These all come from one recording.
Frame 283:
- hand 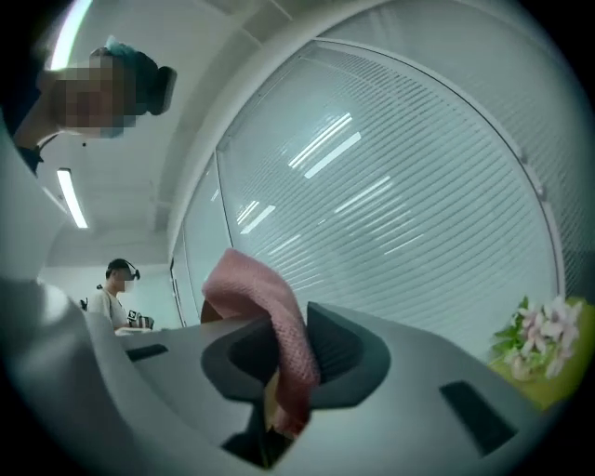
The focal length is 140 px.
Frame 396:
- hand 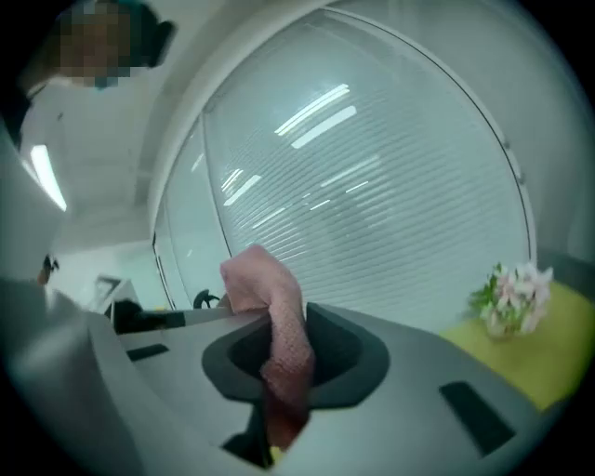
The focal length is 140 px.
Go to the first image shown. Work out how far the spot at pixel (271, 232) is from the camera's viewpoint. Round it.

56cm.

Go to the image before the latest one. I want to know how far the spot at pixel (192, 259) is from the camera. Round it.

Close to 120cm.

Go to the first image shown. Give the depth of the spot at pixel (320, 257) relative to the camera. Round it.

Roughly 43cm.

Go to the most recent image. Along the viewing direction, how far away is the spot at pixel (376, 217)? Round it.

About 34cm.

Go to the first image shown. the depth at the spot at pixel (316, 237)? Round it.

Close to 44cm.

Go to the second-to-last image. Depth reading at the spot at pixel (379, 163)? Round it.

33cm, roughly.

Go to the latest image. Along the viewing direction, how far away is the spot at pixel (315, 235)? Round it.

Maybe 44cm.

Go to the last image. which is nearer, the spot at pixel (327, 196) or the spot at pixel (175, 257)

Pretty sure it's the spot at pixel (327, 196).

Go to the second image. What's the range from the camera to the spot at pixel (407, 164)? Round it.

29cm, roughly.

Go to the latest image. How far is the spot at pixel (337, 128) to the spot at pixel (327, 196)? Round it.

My estimate is 22cm.

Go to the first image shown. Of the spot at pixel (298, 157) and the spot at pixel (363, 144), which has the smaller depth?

Should be the spot at pixel (363, 144).

